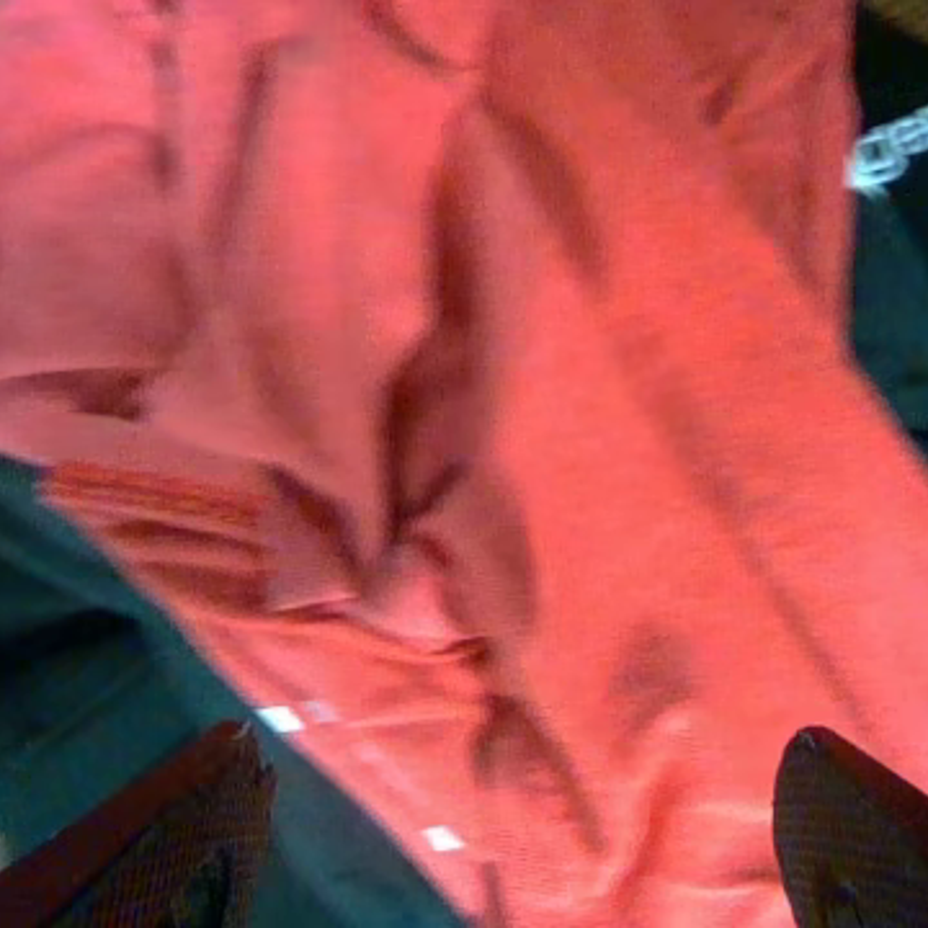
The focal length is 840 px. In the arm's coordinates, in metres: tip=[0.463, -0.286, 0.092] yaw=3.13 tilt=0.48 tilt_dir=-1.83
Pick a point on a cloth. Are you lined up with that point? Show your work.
Cloth: pixel (362, 271)
Spot straight below the gripper: (475, 659)
Gap right in the image ≈ -0.021 m
Gap up in the image ≈ 0.067 m
Image right, in the arm's axes = (cos(yaw), sin(yaw)) = (cos(3.13), sin(3.13)) = (-1.000, 0.012)
Image up, in the arm's axes = (-sin(yaw), cos(yaw)) = (-0.012, -1.000)
Move = gap right × image right + gap up × image up = -0.021 × (-1.000, 0.012) + 0.067 × (-0.012, -1.000) = (0.020, -0.067) m
Target = tip + move = (0.463, -0.286) + (0.020, -0.067) = (0.483, -0.353) m
Distance to move = √(0.020² + (-0.067)²) = 0.070 m
Lined up (within 0.02 m)? 0.070 ≥ 0.02, so no
